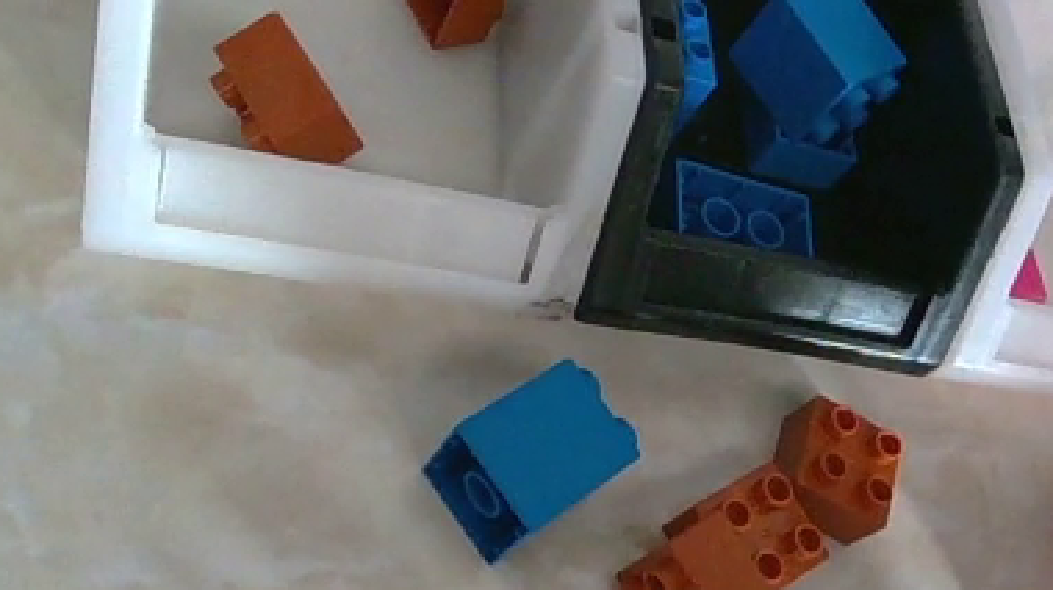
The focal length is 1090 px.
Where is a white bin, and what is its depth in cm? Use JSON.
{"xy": [134, 123], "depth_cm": 23.7}
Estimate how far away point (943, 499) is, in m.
0.356
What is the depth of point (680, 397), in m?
0.329
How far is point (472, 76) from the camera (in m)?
0.344
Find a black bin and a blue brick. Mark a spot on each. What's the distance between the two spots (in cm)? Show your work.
Black bin: at (633, 236), depth ≈ 28.4 cm
Blue brick: at (538, 458), depth ≈ 26.6 cm
Gap in the image plane ≈ 6.1 cm
Depth gap = 28.4 - 26.6 = 1.8 cm
Distance = √(gap in the image plane² + depth gap²) = √(6.1² + 1.8²) = 6.4 cm
